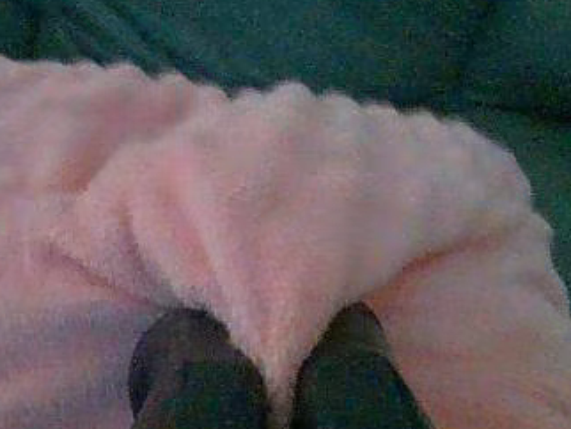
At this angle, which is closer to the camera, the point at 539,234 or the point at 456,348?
the point at 456,348

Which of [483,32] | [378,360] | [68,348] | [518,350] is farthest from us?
[483,32]

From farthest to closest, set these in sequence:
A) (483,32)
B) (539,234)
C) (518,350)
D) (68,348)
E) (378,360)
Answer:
(483,32), (539,234), (518,350), (68,348), (378,360)

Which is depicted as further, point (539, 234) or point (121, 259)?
point (539, 234)

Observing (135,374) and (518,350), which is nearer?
(135,374)

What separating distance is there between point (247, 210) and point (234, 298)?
17 millimetres

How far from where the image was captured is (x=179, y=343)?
8.0 centimetres

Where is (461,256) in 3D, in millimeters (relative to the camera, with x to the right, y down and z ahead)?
(32, 8, 137)

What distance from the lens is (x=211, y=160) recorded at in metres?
0.108

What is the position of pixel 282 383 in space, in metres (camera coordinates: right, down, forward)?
(0.000, 0.018, 0.076)

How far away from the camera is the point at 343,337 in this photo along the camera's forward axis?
82mm

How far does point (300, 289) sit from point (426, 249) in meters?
0.046

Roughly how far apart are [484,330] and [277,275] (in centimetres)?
5.2

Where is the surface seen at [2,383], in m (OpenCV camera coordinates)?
(-0.040, 0.024, 0.095)

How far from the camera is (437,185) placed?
14.3 cm

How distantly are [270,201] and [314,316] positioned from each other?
2.3 cm

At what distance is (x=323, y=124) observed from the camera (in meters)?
0.141

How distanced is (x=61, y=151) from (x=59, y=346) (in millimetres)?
59

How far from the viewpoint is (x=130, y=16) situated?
77.9 centimetres

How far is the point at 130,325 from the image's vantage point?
3.91 inches

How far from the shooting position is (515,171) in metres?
0.176

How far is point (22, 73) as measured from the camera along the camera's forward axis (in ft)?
0.563

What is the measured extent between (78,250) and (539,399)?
0.248ft
